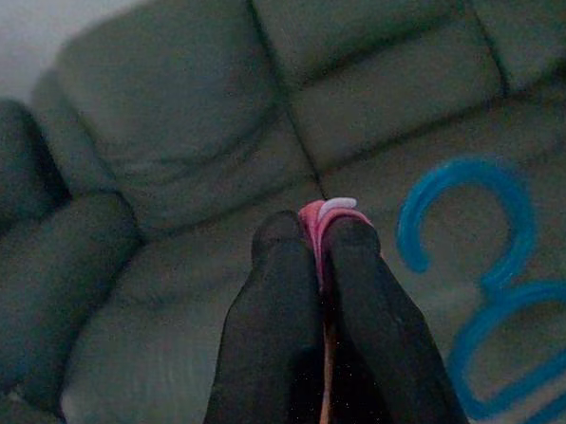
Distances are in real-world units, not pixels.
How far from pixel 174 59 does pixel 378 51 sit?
477mm

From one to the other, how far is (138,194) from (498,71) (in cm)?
90.0

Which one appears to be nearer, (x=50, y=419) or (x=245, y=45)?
(x=50, y=419)

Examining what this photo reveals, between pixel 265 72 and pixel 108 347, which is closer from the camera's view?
pixel 108 347

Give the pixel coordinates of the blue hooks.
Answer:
[492,270]

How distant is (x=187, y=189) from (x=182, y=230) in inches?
4.00

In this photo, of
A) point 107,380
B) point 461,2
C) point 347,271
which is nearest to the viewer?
point 347,271

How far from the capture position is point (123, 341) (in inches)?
25.47

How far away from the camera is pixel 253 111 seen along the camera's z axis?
0.935 metres

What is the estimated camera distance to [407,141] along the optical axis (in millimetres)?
880

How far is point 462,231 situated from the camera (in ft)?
1.870

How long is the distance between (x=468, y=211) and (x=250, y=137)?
1.743 ft

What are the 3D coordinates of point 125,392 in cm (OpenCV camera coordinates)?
(-24.4, 28.0, 59.6)

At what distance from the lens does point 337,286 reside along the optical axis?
68mm

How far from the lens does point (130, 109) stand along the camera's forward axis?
90.0 cm

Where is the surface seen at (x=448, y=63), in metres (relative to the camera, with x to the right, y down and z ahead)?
(0.381, -0.343, 0.882)

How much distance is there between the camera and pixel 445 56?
88.2 centimetres

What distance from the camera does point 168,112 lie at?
0.902m
